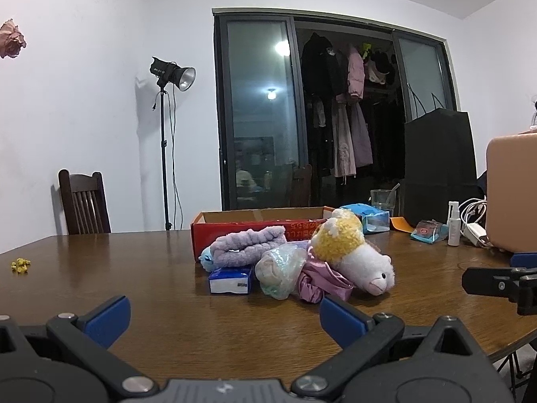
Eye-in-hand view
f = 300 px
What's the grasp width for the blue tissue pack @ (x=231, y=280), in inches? Roughly 1.4 in
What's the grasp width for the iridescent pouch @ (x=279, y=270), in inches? Roughly 2.0 in
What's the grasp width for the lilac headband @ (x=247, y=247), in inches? Roughly 1.8 in
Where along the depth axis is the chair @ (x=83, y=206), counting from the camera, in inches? Roughly 45.5 in
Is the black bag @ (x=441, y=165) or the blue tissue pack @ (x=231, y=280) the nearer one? The blue tissue pack
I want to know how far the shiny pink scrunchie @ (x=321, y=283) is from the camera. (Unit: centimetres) Roughly 33.2 cm
